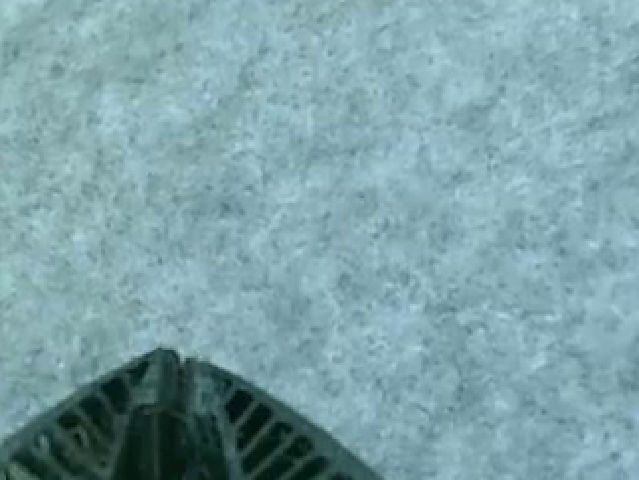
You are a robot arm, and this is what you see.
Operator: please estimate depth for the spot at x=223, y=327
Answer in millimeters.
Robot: Roughly 167 millimeters
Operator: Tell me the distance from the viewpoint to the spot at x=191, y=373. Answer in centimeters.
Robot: Roughly 12.1 centimeters
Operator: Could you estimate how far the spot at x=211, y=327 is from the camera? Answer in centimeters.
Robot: Roughly 16.7 centimeters
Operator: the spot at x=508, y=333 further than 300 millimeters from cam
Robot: No
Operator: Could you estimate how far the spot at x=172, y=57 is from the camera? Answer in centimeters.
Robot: Roughly 18.6 centimeters
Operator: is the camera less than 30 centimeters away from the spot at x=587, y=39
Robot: Yes
